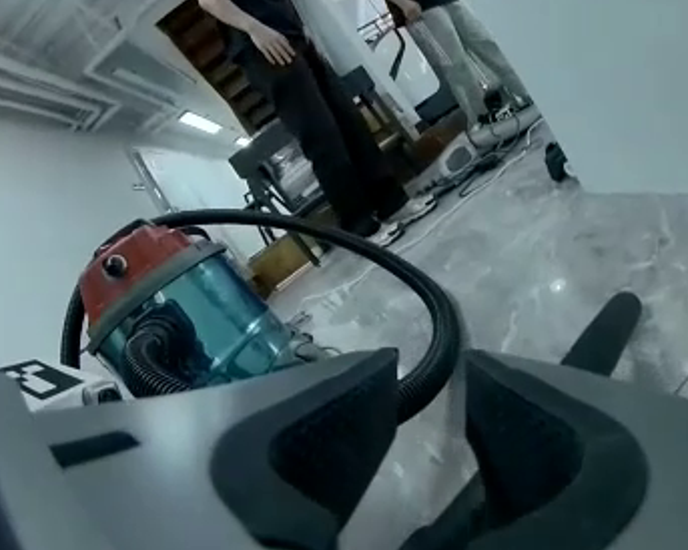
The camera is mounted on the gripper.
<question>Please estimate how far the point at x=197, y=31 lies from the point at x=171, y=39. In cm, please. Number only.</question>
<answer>28.3</answer>
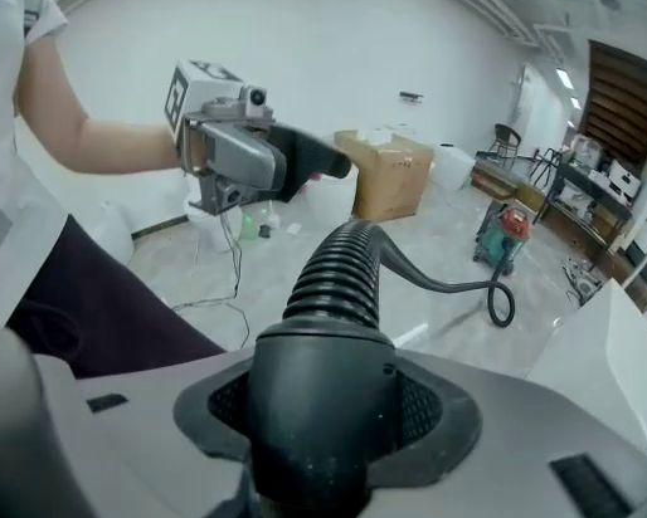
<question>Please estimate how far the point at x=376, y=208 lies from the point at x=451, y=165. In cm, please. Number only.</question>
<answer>145.5</answer>
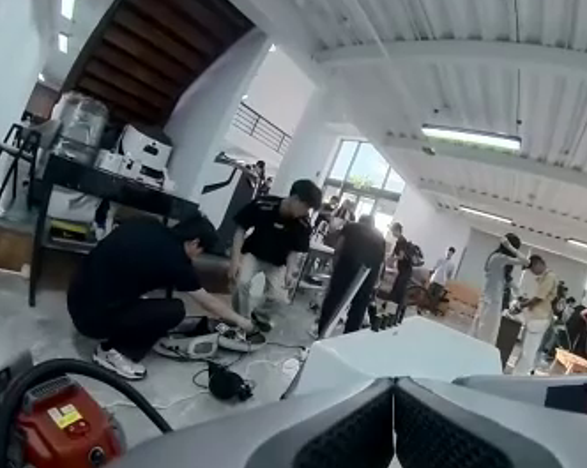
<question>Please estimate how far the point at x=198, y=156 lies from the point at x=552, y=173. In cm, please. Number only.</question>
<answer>416.9</answer>
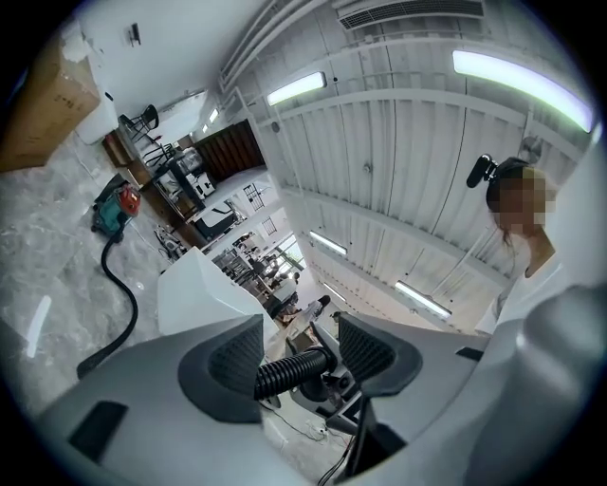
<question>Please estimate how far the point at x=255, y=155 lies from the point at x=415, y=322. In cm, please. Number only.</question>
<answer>633.2</answer>
